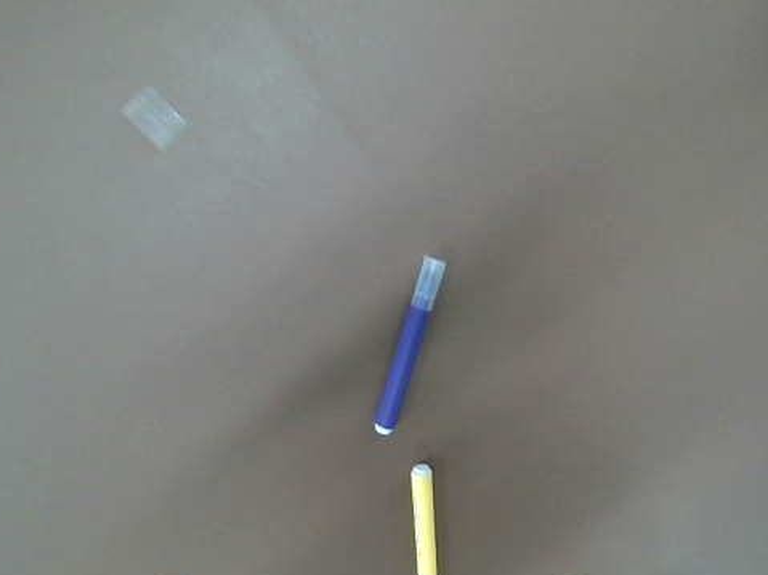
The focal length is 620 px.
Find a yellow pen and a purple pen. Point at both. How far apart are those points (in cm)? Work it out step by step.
Yellow pen: at (422, 498), depth ≈ 47.8 cm
Purple pen: at (412, 335), depth ≈ 43.8 cm
Gap across the image ≈ 12.4 cm
Depth gap = 47.8 - 43.8 = 4.0 cm
Total distance = sqrt(gap across the image^2 + depth gap^2) = sqrt(12.4^2 + 4.0^2) = 13.0 cm
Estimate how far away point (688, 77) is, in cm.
42.4
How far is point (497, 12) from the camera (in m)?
0.394
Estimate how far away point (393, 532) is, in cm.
49.3
